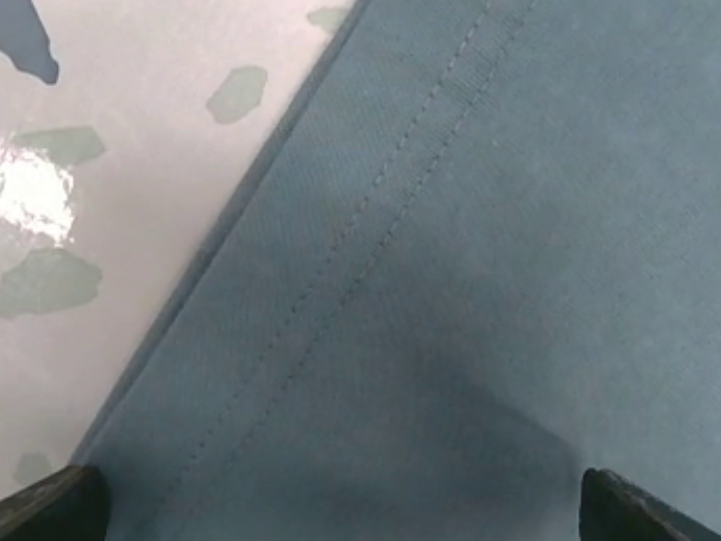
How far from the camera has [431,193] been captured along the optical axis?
0.467ft

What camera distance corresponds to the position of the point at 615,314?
0.487 feet

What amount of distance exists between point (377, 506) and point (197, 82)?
83mm

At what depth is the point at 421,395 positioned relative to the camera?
0.15 m

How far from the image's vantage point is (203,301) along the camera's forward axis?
14.4cm

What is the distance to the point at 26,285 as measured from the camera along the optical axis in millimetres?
143

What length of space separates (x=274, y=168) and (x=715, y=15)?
0.08m

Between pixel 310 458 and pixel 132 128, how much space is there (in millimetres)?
66

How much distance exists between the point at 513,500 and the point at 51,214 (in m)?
0.10

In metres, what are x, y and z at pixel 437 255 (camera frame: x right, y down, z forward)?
(0.014, -0.002, 0.145)

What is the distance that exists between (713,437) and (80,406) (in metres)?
0.12

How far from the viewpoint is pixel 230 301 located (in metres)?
0.14

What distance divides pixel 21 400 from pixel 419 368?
7.2cm

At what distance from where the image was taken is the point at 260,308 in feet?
0.47

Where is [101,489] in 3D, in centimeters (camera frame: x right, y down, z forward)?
(-4.7, 3.9, 14.4)

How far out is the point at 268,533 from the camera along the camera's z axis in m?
0.15

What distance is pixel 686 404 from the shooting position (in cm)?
15.3

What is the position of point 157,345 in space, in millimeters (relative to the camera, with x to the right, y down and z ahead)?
(-36, 14, 145)
